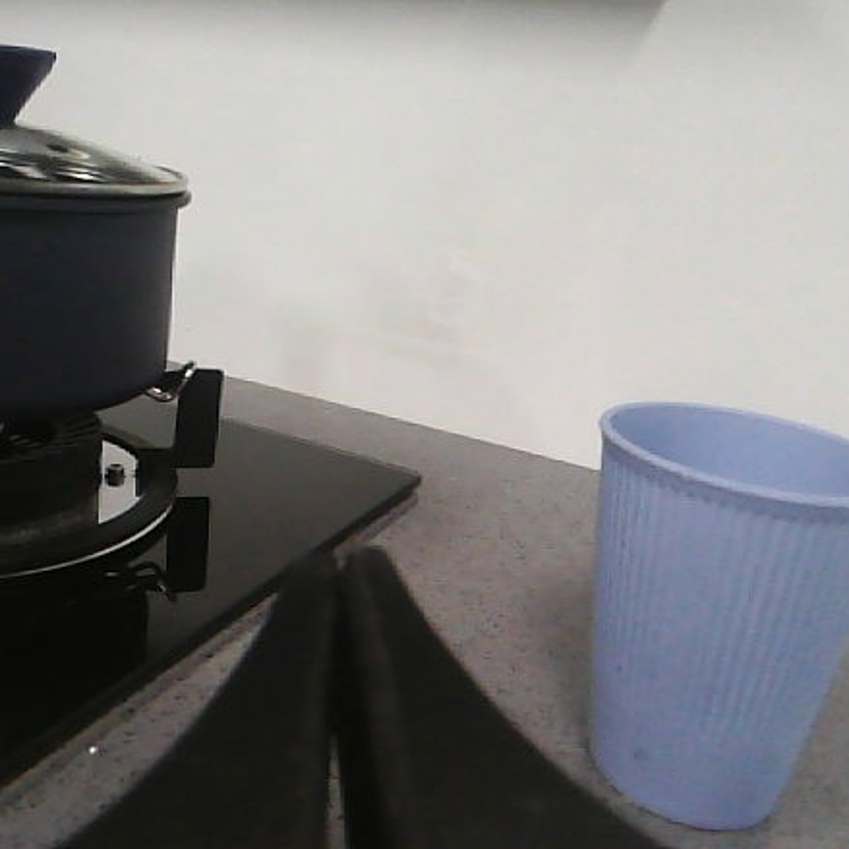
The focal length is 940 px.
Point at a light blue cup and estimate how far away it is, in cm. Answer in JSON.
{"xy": [747, 521], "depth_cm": 23.7}
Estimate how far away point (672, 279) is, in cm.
53.9
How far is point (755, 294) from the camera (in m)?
0.521
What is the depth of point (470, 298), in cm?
59.2
